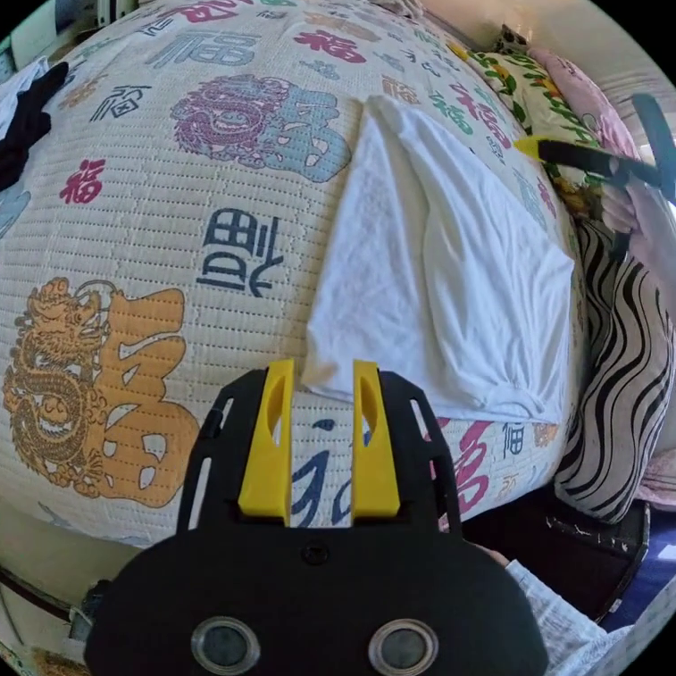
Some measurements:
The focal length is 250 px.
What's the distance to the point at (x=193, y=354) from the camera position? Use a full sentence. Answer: The camera is separated from the point at (x=193, y=354) by 17.6 cm.
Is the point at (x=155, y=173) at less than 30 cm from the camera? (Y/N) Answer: Y.
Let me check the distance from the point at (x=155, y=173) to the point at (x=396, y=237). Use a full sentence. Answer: The estimated distance from the point at (x=396, y=237) to the point at (x=155, y=173) is 25.4 cm.
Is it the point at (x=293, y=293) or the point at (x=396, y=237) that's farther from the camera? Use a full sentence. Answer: Comparing the point at (x=396, y=237) and the point at (x=293, y=293), the more distant object is the point at (x=396, y=237).
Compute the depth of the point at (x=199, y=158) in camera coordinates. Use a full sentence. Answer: Measured from the camera, the point at (x=199, y=158) is 18.4 cm away.
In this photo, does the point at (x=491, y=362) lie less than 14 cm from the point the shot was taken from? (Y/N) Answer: N.
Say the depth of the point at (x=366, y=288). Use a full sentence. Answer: In camera coordinates, the point at (x=366, y=288) has a depth of 24.0 cm.
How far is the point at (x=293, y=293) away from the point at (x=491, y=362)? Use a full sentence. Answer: The segment joining the point at (x=293, y=293) and the point at (x=491, y=362) has a length of 28.9 cm.
